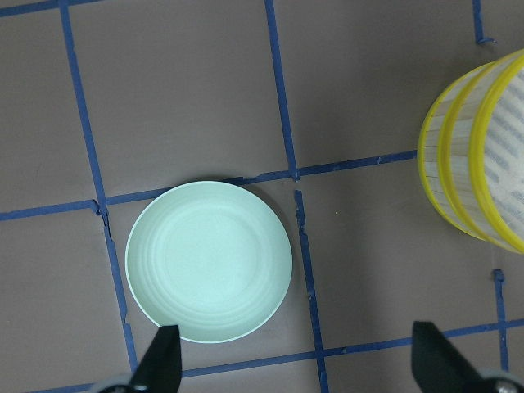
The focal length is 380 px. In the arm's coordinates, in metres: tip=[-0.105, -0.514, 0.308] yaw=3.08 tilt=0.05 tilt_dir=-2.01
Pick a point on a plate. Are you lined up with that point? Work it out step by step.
Plate: pixel (208, 260)
Going straight down, the gripper lands at: (271, 228)
Error right in the picture ~ -0.082 m
Error up in the picture ~ -0.041 m
Picture right, in the arm's axes = (cos(yaw), sin(yaw)) = (cos(3.08), sin(3.08)) = (-0.998, 0.062)
Picture up, in the arm's axes = (-sin(yaw), cos(yaw)) = (-0.062, -0.998)
Move = error right * picture right + error up * picture up = -0.082 * (-0.998, 0.062) + (-0.041) * (-0.062, -0.998) = (0.084, 0.036) m
Goal = tip + move = (-0.105, -0.514) + (0.084, 0.036) = (-0.021, -0.478) m
Distance to move = sqrt(0.084**2 + 0.036**2) = 0.091 m
Lined up (within 0.02 m)? 0.091 >= 0.02, so no
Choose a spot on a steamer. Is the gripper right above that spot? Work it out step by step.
Steamer: pixel (458, 187)
Going straight down, the gripper lands at: (271, 228)
Error right in the picture ~ 0.191 m
Error up in the picture ~ 0.049 m
Picture right, in the arm's axes = (cos(yaw), sin(yaw)) = (cos(3.08), sin(3.08)) = (-0.998, 0.062)
Picture up, in the arm's axes = (-sin(yaw), cos(yaw)) = (-0.062, -0.998)
Move = error right * picture right + error up * picture up = 0.191 * (-0.998, 0.062) + 0.049 * (-0.062, -0.998) = (-0.194, -0.037) m
Goal = tip + move = (-0.105, -0.514) + (-0.194, -0.037) = (-0.299, -0.551) m
Distance to move = sqrt((-0.194)**2 + (-0.037)**2) = 0.197 m
Lined up (within 0.02 m)? 0.197 >= 0.02, so no
